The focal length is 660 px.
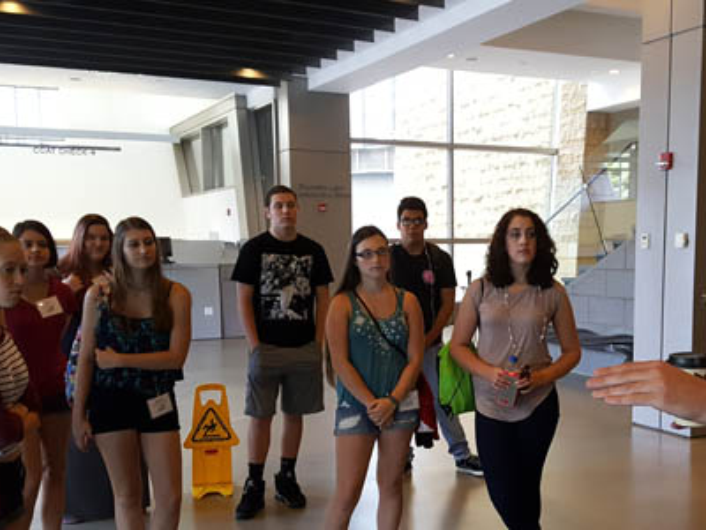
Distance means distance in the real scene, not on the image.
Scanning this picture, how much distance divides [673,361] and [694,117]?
13.3ft

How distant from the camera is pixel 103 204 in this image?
13147 millimetres

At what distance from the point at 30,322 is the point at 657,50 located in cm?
464

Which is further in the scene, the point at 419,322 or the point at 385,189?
the point at 385,189

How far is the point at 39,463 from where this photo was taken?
3.01 m

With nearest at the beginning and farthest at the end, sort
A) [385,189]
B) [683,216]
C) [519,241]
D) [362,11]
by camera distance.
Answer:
[519,241] → [683,216] → [362,11] → [385,189]

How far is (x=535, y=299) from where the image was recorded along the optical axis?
2.84 meters

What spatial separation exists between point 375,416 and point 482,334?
0.59 m

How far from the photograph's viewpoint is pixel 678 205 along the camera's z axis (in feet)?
15.8

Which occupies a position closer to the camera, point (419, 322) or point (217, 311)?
point (419, 322)

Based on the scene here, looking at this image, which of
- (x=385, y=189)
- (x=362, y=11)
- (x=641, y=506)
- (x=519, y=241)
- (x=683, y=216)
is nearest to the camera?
(x=519, y=241)

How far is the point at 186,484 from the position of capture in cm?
429

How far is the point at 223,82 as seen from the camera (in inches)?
386

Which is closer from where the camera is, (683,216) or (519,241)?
(519,241)

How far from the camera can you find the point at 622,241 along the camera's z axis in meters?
7.45

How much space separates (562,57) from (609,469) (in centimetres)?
734

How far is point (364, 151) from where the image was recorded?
462 inches

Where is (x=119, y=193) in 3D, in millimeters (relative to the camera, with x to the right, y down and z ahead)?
(-4361, -1352, 13217)

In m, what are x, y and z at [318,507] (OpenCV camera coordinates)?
(-0.18, 1.37, 3.79)

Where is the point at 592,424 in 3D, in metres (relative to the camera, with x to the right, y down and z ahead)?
(1.99, 1.33, 5.33)

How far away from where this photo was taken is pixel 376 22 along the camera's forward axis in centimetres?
703

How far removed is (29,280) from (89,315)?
727 millimetres

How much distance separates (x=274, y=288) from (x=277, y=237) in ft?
1.04
